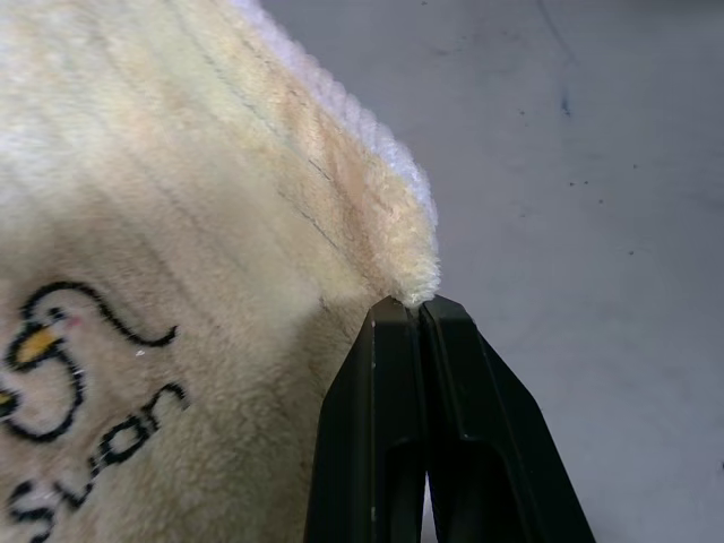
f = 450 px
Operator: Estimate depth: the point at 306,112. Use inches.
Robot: 4.4 inches
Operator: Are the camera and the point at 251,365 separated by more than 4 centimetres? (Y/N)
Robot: Y
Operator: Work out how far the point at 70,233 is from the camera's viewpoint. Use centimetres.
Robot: 10.0 centimetres
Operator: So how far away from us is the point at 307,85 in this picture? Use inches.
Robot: 4.4 inches
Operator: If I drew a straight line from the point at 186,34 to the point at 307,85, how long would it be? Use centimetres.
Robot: 3.7 centimetres
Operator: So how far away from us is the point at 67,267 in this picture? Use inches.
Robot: 3.9 inches
